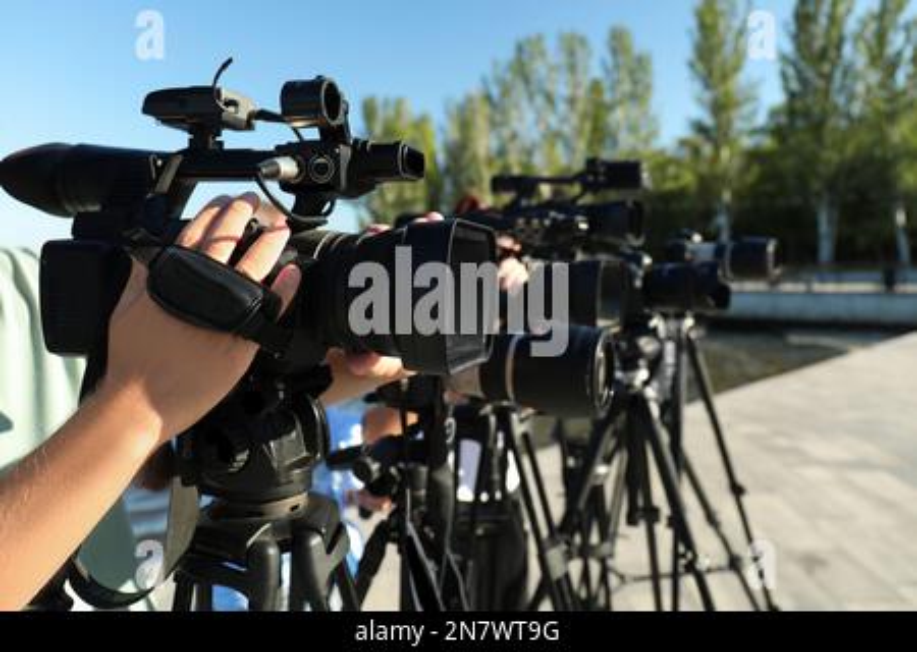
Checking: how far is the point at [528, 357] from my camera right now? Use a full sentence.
In camera coordinates, the point at [528, 357] has a depth of 122.1 cm.
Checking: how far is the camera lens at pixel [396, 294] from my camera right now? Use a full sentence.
In camera coordinates, the camera lens at pixel [396, 294] has a depth of 95.0 cm.
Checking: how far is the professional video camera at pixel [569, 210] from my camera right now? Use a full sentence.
In camera coordinates, the professional video camera at pixel [569, 210] has a depth of 162.5 cm.
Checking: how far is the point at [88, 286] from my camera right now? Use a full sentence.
In camera coordinates, the point at [88, 286] has a depth of 97.9 cm.
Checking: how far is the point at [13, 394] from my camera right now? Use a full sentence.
In camera coordinates, the point at [13, 394] has a depth of 130.2 cm.
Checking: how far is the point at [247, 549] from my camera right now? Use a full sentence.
In camera coordinates, the point at [247, 549] has a depth of 102.3 cm.
